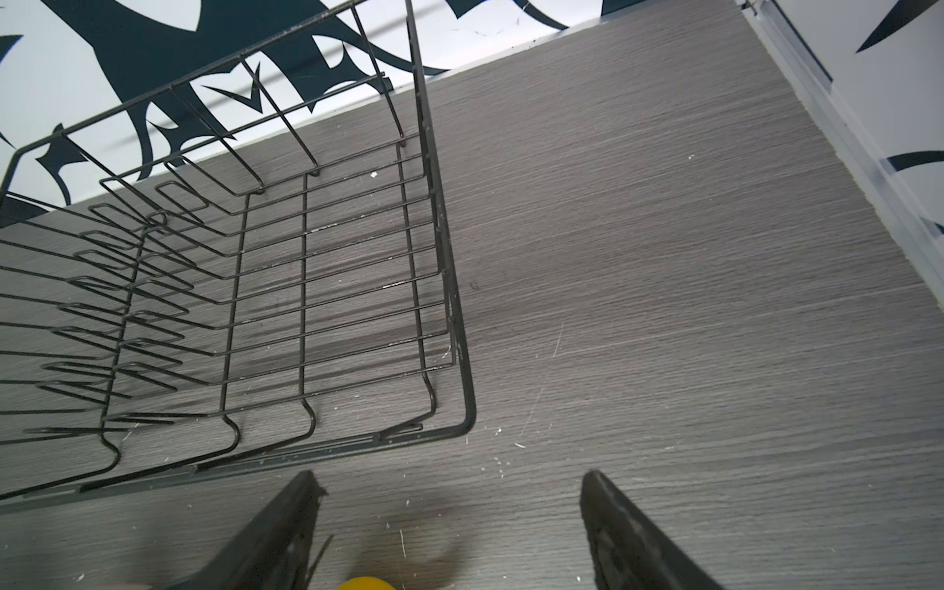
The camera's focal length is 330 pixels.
<question>is the rack @ [231, 314] more right than the gripper fingers
Answer in JSON.</question>
<answer>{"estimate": false}</answer>
<question>What's the distance to the rack @ [231, 314] from the camera position, in metres? Answer in JSON.</question>
<answer>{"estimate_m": 0.351}</answer>
